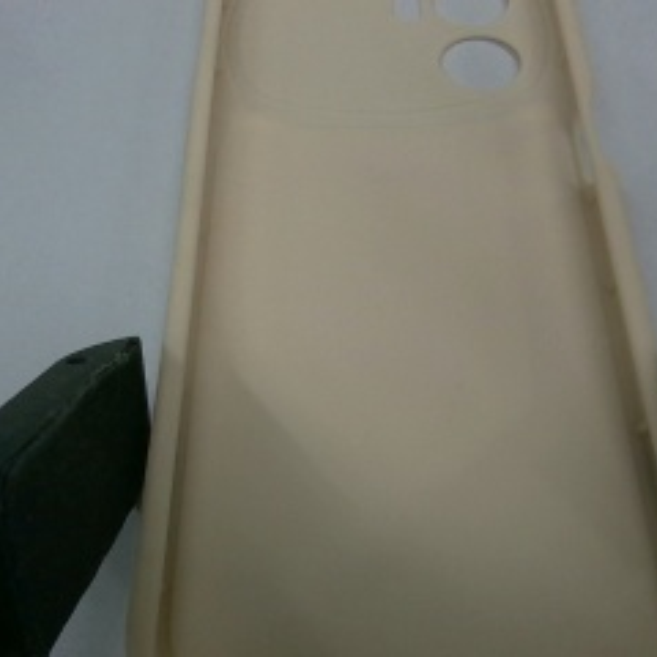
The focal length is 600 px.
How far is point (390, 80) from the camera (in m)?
0.13
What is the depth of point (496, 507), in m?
0.09
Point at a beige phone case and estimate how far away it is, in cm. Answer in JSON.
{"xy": [420, 494], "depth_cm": 8.7}
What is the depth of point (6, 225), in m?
0.12
